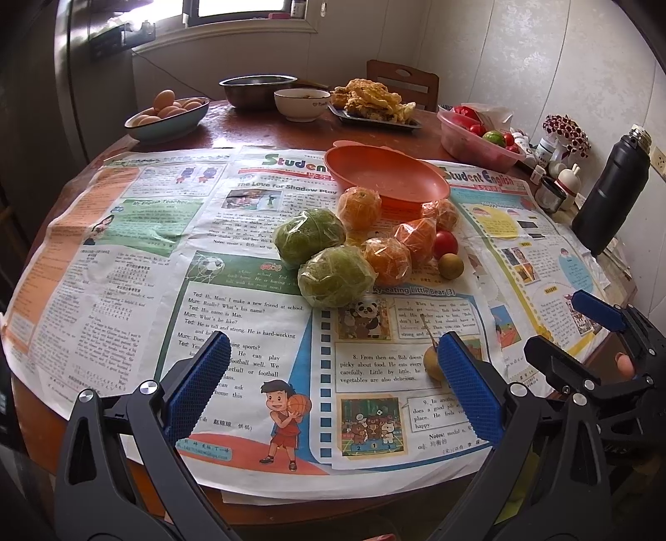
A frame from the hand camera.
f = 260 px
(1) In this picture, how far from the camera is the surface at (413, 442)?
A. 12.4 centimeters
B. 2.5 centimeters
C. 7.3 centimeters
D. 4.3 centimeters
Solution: A
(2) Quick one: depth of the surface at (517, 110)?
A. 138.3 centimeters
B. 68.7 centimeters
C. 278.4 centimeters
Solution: B
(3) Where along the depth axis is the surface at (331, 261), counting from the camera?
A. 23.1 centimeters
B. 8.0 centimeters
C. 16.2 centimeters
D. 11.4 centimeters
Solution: C
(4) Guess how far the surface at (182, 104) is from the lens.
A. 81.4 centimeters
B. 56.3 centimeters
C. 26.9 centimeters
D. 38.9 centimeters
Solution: D
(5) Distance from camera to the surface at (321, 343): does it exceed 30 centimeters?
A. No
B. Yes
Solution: A
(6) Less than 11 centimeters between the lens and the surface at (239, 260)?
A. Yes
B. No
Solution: B
